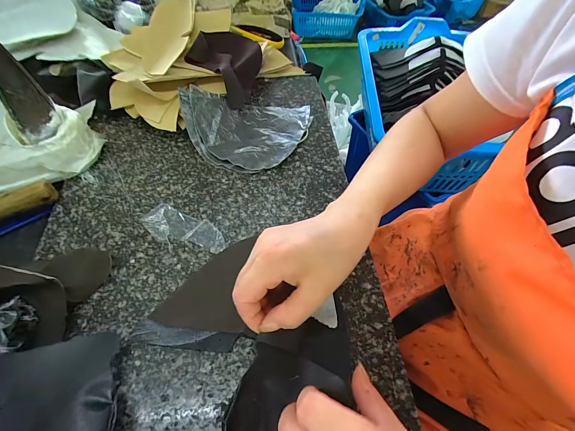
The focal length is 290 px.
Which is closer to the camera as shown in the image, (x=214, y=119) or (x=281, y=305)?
(x=281, y=305)

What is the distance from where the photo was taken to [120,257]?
30.0 cm

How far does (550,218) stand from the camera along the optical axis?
0.185 metres

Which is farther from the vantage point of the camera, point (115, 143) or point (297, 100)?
point (297, 100)

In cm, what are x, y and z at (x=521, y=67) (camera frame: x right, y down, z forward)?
(18.3, -11.6, 22.7)

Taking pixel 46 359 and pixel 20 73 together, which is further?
pixel 20 73

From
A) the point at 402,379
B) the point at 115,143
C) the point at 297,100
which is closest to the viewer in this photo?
the point at 402,379

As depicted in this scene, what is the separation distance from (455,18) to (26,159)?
7.308 feet

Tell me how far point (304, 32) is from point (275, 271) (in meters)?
1.838

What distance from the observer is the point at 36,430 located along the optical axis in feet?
0.636

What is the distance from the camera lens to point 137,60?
1.361 ft

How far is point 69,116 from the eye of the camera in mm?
345

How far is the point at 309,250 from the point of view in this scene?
21.7 centimetres

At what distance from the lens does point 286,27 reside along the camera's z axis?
56.5 centimetres

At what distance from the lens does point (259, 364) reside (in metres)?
0.239

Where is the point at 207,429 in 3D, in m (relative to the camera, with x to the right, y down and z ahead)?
(-0.062, 0.165, 0.224)

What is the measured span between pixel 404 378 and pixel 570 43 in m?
0.269

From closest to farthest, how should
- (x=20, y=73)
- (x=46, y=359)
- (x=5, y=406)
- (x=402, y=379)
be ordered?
(x=5, y=406), (x=46, y=359), (x=402, y=379), (x=20, y=73)

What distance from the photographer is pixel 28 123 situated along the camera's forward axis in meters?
0.330

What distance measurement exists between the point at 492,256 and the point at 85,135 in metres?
0.439

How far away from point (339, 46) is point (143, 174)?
1832 millimetres

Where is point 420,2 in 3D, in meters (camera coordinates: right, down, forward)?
(0.724, -1.155, 1.578)

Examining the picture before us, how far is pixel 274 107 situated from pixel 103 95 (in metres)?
0.243
